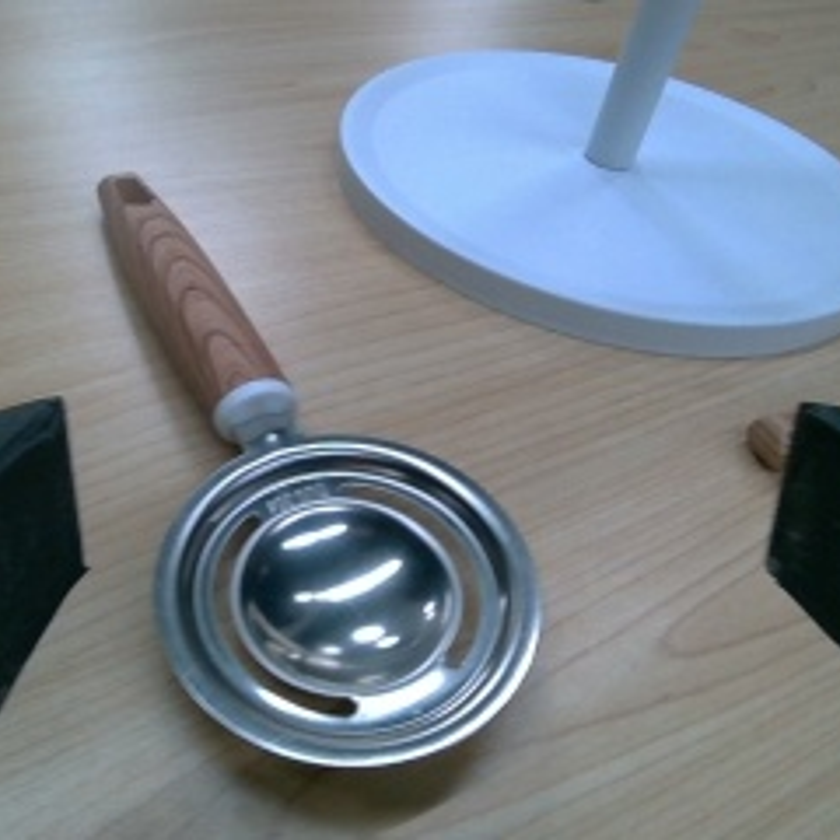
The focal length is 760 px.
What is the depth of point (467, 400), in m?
0.203
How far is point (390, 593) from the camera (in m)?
0.147
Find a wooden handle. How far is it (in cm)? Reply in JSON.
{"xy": [201, 323], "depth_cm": 18.4}
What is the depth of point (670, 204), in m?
0.273
